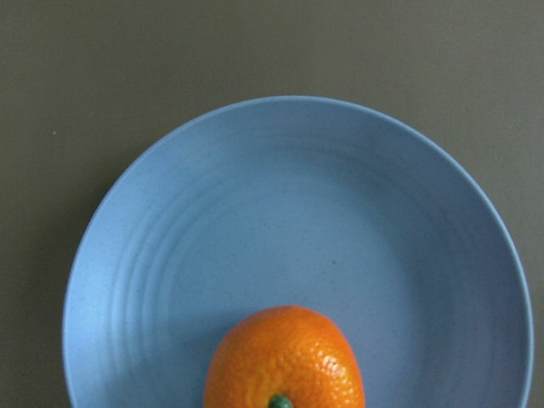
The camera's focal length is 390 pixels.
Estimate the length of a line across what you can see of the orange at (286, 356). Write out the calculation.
Real span ≈ 6.5 cm
Edges: (213, 356), (354, 356)
Span in the image = 354 − 213 = 141 px
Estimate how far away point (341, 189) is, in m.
0.215
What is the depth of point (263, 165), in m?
0.216
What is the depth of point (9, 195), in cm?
23.7
